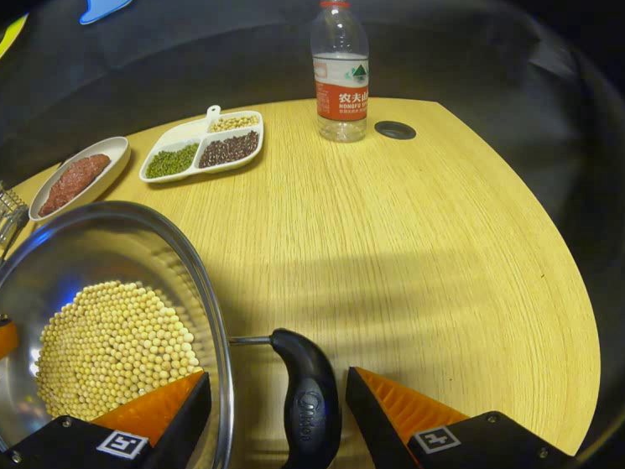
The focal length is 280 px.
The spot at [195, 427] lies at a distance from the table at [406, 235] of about 20.4 cm.
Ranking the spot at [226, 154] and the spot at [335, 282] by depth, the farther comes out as the spot at [226, 154].
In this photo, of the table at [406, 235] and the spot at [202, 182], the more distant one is the spot at [202, 182].
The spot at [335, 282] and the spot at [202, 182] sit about 19.6 cm from each other.
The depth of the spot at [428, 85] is 38.6 cm.
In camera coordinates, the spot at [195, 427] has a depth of 8.4 cm.
